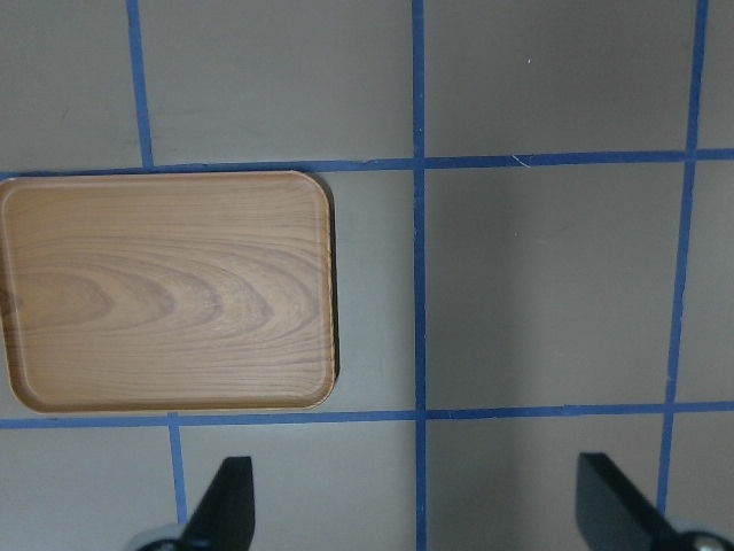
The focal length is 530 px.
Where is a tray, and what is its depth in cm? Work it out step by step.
Location: (158, 292)
Opposite edges: (165, 174), (169, 408)
Span in pixels = √((169 - 165)² + (408 - 174)²) = 234 px
Actual span ≈ 22.4 cm
Distance from the camera = focal length × actual span / span in pixels = 530 × 22.4 / 234 = 50.7 cm
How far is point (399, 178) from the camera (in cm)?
47.7
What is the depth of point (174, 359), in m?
0.508
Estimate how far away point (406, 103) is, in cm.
46.5
